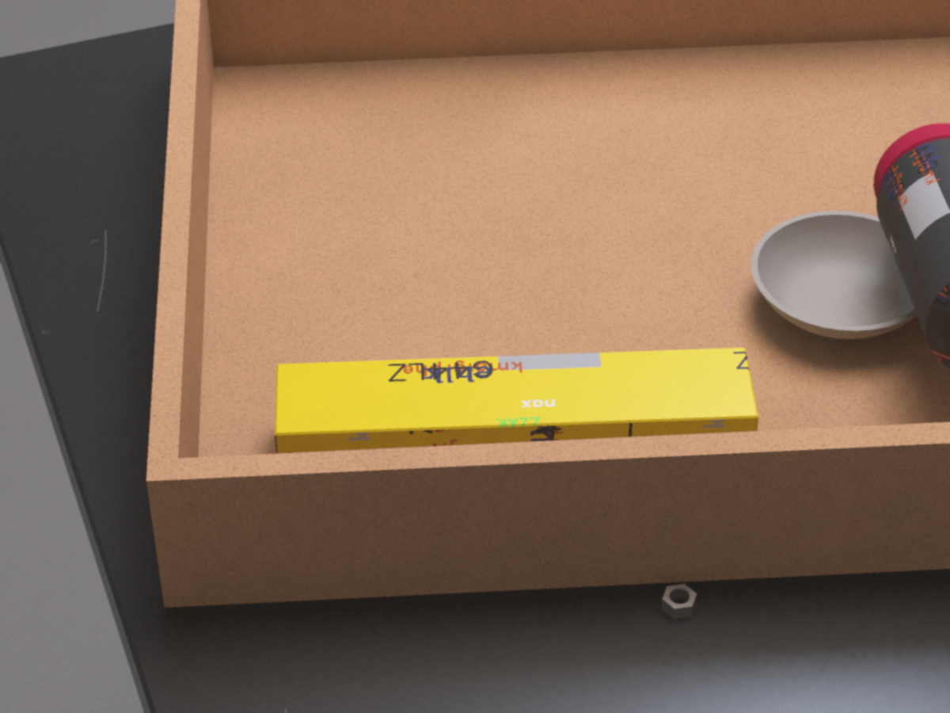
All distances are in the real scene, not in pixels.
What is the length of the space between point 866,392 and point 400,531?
0.802 feet

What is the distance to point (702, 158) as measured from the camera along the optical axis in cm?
122.7

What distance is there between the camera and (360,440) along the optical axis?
1.029 meters

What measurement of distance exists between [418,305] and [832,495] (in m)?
0.250

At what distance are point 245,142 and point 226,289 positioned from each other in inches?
4.62

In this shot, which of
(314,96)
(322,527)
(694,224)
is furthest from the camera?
(314,96)

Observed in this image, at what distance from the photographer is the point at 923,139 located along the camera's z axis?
1.107m

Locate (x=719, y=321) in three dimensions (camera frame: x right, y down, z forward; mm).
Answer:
(116, -17, 1133)

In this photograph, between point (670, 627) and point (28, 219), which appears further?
point (28, 219)

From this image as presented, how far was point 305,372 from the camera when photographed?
105.3 centimetres

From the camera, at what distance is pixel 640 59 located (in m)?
1.294

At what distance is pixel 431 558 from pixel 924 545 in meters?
0.208

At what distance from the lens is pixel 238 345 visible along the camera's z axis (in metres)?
1.123

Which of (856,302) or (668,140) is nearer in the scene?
(856,302)

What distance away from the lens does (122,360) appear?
1.121 meters

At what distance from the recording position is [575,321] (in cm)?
113.4

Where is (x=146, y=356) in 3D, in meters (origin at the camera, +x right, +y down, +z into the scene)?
(-0.154, 0.000, 1.122)
